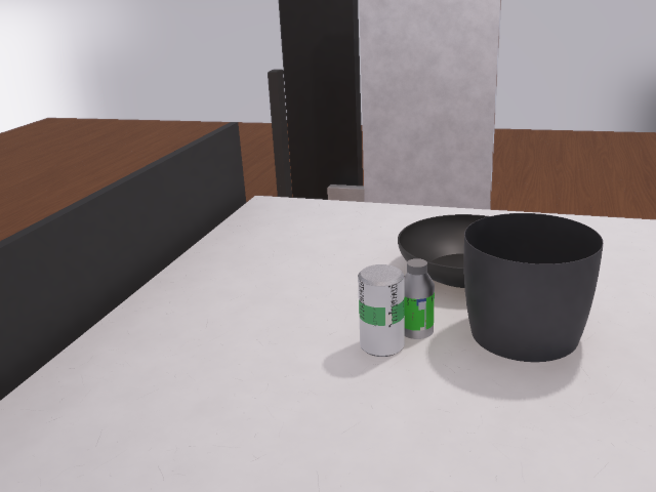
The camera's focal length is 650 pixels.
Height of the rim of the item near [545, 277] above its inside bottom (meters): 0.157
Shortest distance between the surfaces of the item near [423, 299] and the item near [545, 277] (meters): 0.044
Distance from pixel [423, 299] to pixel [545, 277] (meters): 0.187
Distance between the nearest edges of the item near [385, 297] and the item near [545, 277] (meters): 0.091
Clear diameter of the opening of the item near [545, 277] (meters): 0.187
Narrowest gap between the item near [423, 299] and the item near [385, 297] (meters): 0.011
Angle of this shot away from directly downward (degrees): 67
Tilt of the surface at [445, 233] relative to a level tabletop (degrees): 50
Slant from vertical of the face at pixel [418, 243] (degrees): 43
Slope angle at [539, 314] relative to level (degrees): 85
